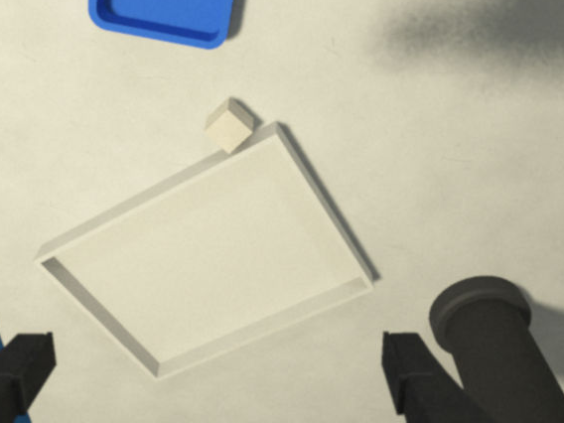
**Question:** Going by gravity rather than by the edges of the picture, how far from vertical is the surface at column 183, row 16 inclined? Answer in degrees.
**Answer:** 90

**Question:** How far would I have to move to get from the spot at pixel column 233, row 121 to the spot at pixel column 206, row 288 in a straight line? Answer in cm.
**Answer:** 17.8

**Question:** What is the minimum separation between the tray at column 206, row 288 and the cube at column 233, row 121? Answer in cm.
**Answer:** 0.4

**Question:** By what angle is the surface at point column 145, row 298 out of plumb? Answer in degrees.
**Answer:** 90

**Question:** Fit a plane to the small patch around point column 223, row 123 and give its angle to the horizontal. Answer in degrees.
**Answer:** 1

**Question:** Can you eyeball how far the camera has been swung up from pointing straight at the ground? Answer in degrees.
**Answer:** 34

